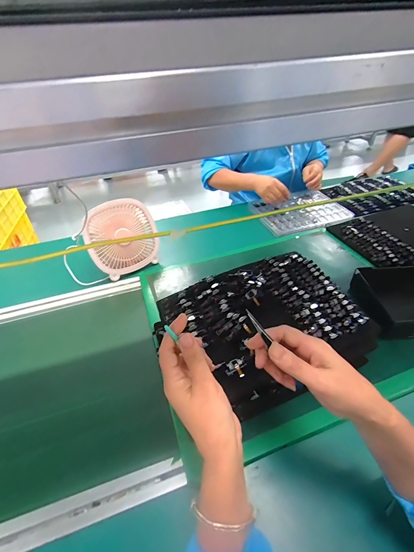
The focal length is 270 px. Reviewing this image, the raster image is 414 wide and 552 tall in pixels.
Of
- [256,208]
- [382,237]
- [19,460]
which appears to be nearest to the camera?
[19,460]

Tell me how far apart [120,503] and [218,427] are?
259mm

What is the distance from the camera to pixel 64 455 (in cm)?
43.6

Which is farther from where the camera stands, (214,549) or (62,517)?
(62,517)

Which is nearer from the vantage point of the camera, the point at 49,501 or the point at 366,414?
the point at 366,414

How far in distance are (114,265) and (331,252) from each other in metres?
0.589

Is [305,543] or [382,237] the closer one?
[305,543]

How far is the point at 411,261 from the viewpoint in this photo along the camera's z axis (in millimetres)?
641

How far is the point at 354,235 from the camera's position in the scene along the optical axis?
736 mm

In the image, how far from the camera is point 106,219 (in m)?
0.701

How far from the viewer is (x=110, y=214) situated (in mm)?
706

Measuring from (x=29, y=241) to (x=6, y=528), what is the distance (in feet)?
6.016

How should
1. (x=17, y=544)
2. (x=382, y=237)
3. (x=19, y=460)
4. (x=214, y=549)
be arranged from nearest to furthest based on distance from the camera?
1. (x=214, y=549)
2. (x=17, y=544)
3. (x=19, y=460)
4. (x=382, y=237)

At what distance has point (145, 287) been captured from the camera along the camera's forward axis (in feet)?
2.213

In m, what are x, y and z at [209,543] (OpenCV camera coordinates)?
(0.002, 0.236, 0.238)

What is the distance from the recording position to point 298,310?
475 millimetres

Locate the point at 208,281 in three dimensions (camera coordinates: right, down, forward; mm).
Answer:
(3, 10, 549)

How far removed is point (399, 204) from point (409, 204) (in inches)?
1.02

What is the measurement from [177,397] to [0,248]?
1.567m

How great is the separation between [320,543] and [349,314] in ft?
1.065

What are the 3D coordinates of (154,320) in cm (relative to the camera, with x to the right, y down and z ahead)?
(-11.5, 9.6, 59.1)

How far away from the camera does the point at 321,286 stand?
0.514 meters

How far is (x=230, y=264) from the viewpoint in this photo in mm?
785
